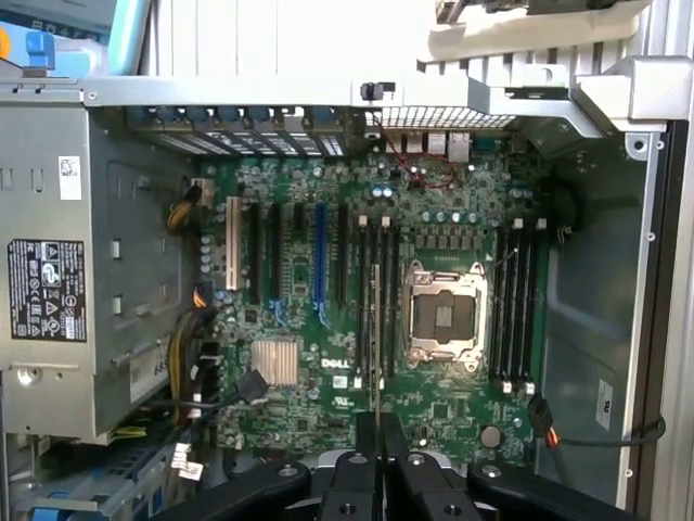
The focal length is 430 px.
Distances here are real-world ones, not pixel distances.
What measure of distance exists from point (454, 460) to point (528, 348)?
0.129 metres

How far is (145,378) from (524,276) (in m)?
0.333

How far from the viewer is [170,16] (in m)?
0.407

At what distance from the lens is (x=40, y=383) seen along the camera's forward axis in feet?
0.889

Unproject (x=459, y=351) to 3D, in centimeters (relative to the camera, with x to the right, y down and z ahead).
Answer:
(10.5, 8.0, 39.7)

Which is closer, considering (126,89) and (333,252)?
(126,89)

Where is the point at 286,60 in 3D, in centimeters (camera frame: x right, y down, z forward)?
(-5.7, -19.5, 40.4)

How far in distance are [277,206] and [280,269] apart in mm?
59

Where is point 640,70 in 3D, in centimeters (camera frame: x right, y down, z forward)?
(15.9, -10.6, 22.8)

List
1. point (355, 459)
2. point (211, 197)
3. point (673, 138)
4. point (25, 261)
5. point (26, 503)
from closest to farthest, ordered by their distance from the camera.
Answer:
point (355, 459), point (673, 138), point (25, 261), point (26, 503), point (211, 197)

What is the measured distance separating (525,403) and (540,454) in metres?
0.046

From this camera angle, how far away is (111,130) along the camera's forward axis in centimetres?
27.2

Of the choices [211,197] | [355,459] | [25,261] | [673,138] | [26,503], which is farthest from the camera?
[211,197]

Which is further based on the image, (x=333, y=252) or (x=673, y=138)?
(x=333, y=252)

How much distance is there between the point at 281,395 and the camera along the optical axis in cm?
41.5

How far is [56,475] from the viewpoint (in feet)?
1.043

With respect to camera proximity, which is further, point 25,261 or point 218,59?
point 218,59

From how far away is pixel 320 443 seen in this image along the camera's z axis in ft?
1.368

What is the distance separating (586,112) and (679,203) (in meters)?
0.071

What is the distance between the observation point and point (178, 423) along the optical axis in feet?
1.154

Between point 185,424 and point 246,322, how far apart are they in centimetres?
10.3

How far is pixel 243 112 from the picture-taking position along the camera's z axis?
0.281 metres

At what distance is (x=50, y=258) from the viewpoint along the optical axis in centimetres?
26.2
